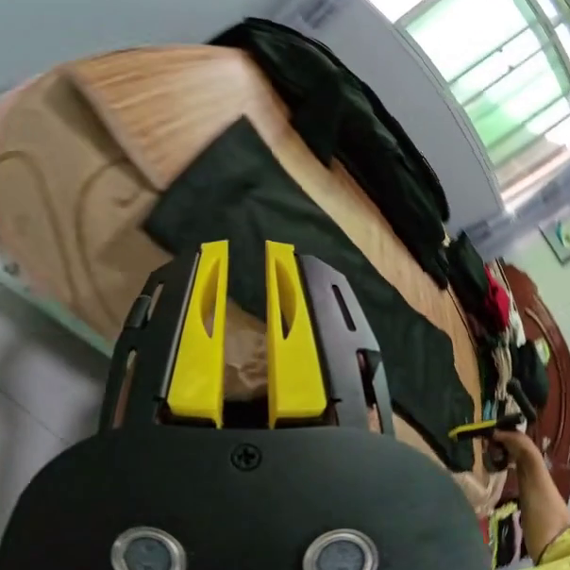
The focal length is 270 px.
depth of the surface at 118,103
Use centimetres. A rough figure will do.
approx. 16 cm
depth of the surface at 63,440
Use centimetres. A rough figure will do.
approx. 41 cm
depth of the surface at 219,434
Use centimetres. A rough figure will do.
approx. 5 cm
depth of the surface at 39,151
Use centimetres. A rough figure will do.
approx. 15 cm
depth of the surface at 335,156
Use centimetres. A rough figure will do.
approx. 58 cm
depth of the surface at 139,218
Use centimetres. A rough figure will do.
approx. 20 cm
